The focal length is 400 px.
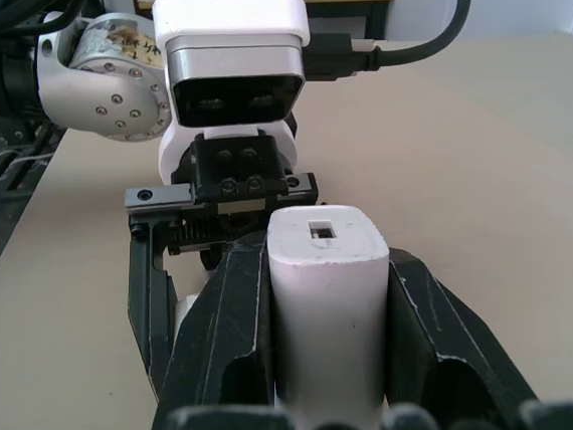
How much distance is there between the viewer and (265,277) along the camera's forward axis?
0.071 m

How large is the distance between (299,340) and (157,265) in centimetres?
8.9

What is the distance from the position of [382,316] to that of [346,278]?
0.011 meters

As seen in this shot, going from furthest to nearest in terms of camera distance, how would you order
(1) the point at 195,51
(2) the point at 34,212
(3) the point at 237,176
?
(2) the point at 34,212
(3) the point at 237,176
(1) the point at 195,51

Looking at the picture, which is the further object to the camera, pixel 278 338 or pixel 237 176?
pixel 237 176

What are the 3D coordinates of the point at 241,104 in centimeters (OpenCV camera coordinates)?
(-1.6, -3.9, 14.0)

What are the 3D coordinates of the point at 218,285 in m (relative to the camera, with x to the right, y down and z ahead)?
(-0.012, 0.012, 0.069)

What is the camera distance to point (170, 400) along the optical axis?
55 millimetres

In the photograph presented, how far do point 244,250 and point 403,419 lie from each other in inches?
1.65

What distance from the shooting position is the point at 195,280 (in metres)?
0.205

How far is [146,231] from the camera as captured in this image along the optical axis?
150mm

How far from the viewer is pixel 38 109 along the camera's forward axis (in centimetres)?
21.6

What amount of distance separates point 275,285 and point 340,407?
2.8 cm

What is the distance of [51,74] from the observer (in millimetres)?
205

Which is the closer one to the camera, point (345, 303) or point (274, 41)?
point (345, 303)

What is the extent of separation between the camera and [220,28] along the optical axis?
0.369 feet

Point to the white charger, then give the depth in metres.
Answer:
(328,293), 0.069 metres

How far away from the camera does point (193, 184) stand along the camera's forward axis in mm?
158
